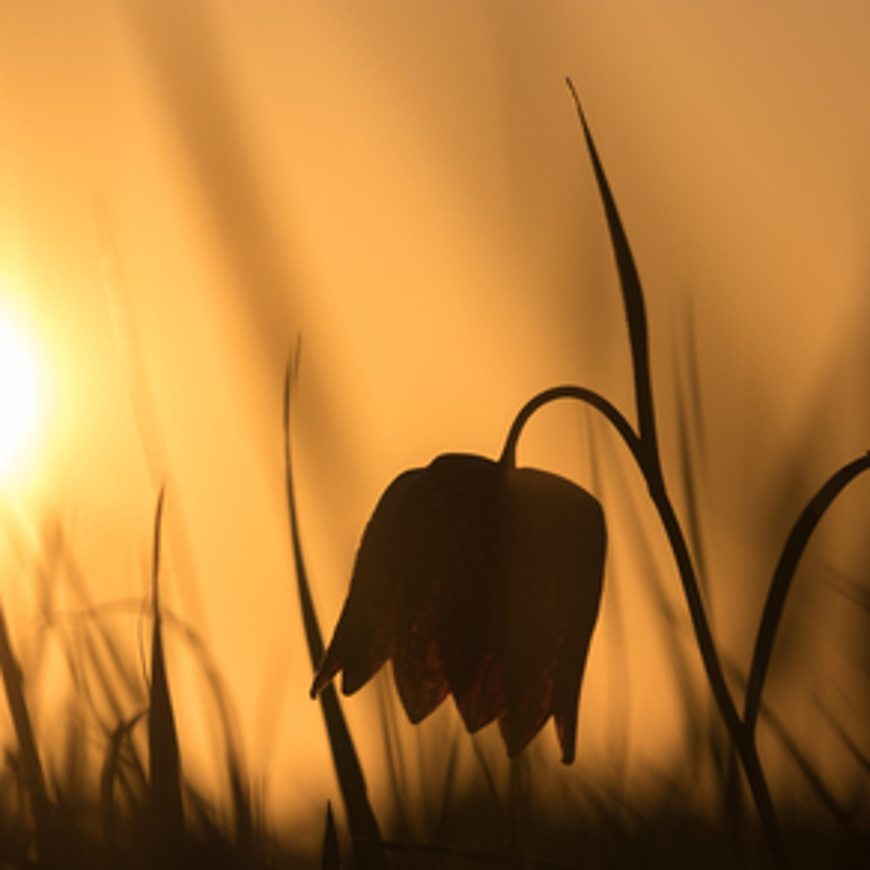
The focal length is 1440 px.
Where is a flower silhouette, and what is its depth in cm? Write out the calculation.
Position in the image: (478, 597)
Endpoints: (421, 719), (510, 466)
Apparent size = sqrt((510 - 421)^2 + (719 - 466)^2) = 268 px
True size: about 3.7 cm
Depth = focal length * true size / apparent size = 1440 * 3.7 / 268 = 19.9 cm
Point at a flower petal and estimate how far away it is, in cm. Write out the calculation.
Position in the image: (549, 603)
Endpoints: (558, 478), (564, 761)
Apparent size = sqrt((564 - 558)^2 + (761 - 478)^2) = 283 px
True size: about 3.9 cm
Depth = focal length * true size / apparent size = 1440 * 3.9 / 283 = 19.8 cm
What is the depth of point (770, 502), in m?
0.232
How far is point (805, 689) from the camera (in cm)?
23.7
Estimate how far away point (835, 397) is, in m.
0.214
